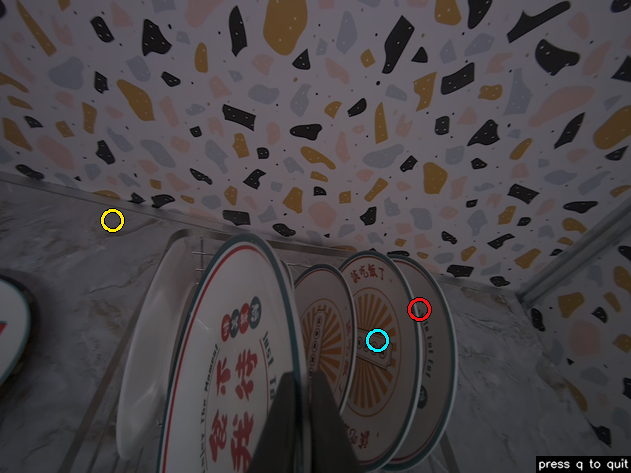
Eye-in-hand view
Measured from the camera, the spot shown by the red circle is 27.2 centimetres away.
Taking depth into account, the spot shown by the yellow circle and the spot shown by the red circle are 51.7 centimetres apart.
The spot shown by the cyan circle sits 28.1 centimetres from the camera.
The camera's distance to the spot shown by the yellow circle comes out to 46.2 centimetres.
